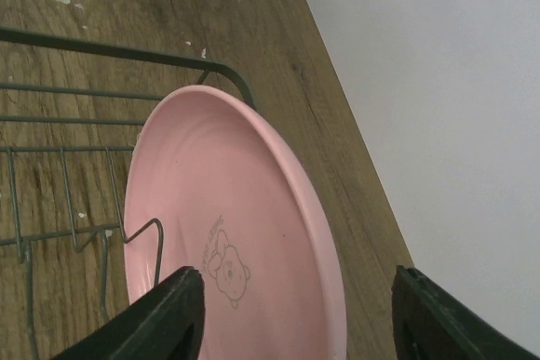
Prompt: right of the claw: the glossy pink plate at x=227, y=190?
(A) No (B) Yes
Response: (A) No

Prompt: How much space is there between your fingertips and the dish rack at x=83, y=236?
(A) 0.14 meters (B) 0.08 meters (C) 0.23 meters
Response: (C) 0.23 meters

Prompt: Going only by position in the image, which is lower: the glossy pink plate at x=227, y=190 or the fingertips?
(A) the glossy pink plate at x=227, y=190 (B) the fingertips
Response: (B) the fingertips

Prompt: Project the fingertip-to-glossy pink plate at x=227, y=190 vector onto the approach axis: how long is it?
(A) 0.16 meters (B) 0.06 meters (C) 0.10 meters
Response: (C) 0.10 meters

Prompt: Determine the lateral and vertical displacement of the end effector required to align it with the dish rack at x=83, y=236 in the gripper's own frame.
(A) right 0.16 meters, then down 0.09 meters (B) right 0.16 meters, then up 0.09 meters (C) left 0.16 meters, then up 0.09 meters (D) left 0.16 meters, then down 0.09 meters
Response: (D) left 0.16 meters, then down 0.09 meters

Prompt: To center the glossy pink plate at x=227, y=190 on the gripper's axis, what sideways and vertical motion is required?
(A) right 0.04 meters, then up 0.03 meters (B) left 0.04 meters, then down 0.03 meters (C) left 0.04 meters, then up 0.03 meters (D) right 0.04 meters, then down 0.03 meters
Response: (B) left 0.04 meters, then down 0.03 meters

